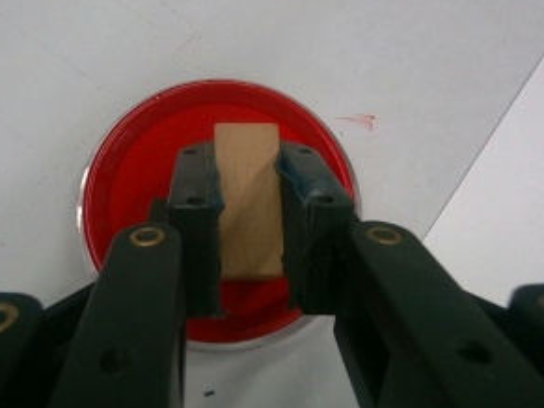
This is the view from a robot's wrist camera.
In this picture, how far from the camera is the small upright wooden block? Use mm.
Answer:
89 millimetres
